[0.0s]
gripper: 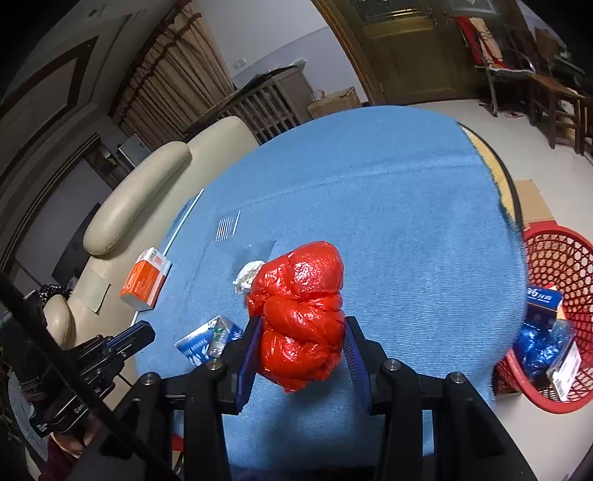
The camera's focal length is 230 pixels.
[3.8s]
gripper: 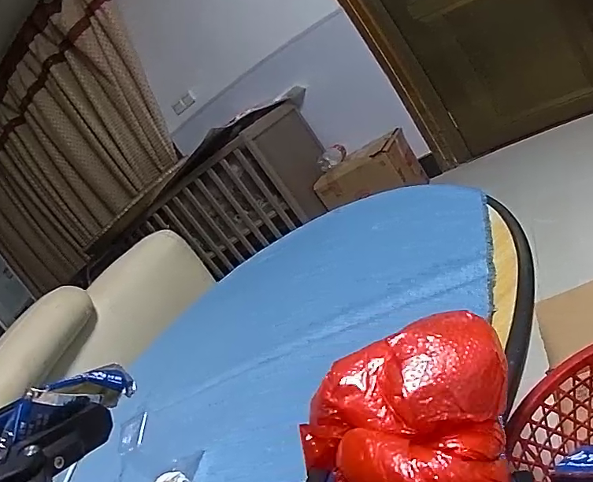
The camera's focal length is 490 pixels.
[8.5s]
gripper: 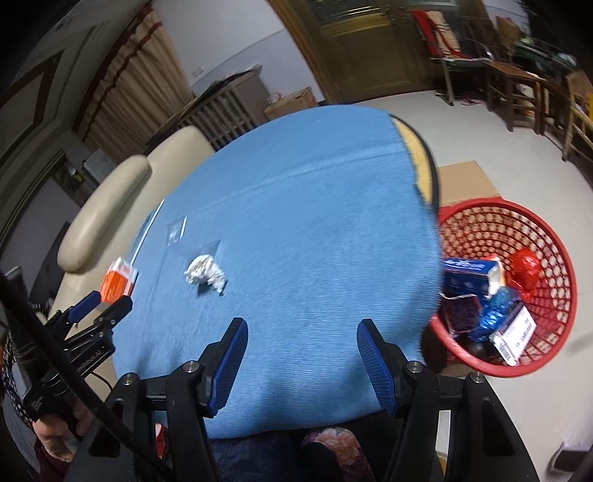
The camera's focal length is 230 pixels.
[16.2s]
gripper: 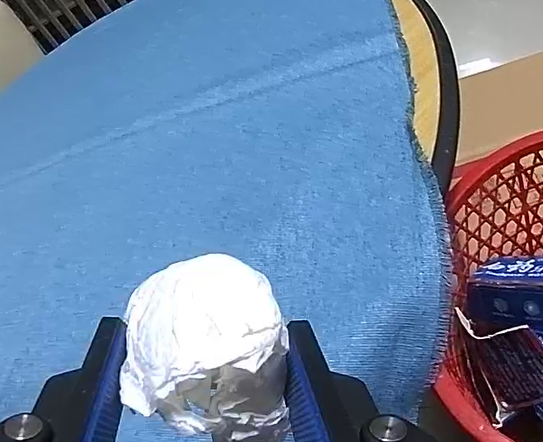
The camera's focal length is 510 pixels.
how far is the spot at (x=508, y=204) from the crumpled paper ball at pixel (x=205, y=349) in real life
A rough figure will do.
31 cm.
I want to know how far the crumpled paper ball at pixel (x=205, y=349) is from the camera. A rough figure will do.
9 cm.
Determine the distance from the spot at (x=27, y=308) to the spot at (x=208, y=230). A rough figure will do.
17 cm.
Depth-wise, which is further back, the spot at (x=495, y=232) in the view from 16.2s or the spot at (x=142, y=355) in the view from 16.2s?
The spot at (x=495, y=232) in the view from 16.2s.
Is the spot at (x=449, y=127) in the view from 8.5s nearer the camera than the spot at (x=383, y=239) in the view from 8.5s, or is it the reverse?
The spot at (x=383, y=239) in the view from 8.5s.
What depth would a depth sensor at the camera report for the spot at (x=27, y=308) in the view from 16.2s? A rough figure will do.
36 cm.
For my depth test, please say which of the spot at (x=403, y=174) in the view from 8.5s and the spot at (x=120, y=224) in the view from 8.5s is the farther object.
The spot at (x=120, y=224) in the view from 8.5s.
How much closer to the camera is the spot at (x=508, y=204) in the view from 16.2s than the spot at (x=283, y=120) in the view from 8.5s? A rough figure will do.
30 cm.
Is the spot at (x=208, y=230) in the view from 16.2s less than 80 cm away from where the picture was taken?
Yes.
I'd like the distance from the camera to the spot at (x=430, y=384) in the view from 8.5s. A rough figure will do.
6 cm.
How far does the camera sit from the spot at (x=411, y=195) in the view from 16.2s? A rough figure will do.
28 cm.
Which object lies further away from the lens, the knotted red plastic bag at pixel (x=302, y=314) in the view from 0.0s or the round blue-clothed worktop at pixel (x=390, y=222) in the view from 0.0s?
The round blue-clothed worktop.
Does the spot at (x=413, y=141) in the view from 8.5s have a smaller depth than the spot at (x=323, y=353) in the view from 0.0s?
No.
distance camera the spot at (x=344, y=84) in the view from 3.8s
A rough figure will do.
268 cm.
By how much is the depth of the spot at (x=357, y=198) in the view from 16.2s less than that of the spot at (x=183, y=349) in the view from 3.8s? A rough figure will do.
51 cm.
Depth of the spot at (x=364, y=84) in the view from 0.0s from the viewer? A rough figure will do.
181 cm.
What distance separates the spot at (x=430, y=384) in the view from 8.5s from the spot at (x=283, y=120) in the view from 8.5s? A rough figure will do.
77 cm.
